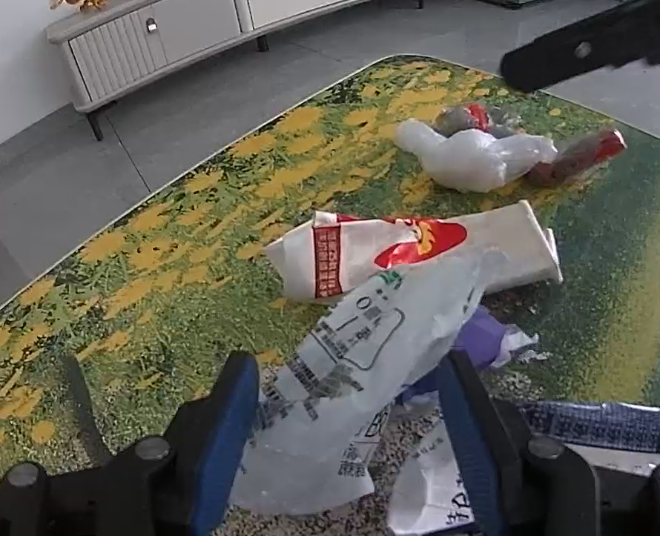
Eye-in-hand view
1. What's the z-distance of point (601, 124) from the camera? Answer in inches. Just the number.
11.2
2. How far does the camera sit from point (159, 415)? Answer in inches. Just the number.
7.5
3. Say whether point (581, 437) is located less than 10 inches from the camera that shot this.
Yes.
